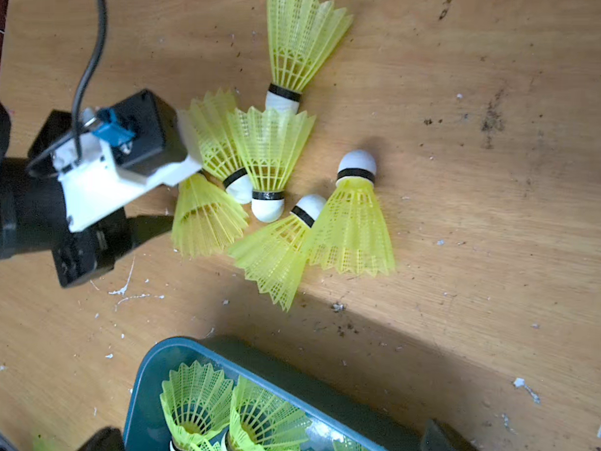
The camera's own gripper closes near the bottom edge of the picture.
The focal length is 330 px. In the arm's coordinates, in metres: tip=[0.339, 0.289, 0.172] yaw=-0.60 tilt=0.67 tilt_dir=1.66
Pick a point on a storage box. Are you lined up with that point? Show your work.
Storage box: at (155, 372)
Spot straight below the gripper: (362, 340)
Error right in the picture ≈ -0.152 m
Error up in the picture ≈ -0.030 m
Picture right, in the arm's axes = (cos(yaw), sin(yaw)) = (cos(-0.60), sin(-0.60)) = (0.825, -0.565)
Picture up, in the arm's axes = (-sin(yaw), cos(yaw)) = (0.565, 0.825)
Move = error right * picture right + error up * picture up = -0.152 * (0.825, -0.565) + (-0.030) * (0.565, 0.825) = (-0.142, 0.061) m
New position = tip + move = (0.339, 0.289) + (-0.142, 0.061) = (0.197, 0.350) m
Length of the move = sqrt((-0.142)^2 + 0.061^2) = 0.155 m
Lined up (within 0.02 m)? 0.155 >= 0.02, so no
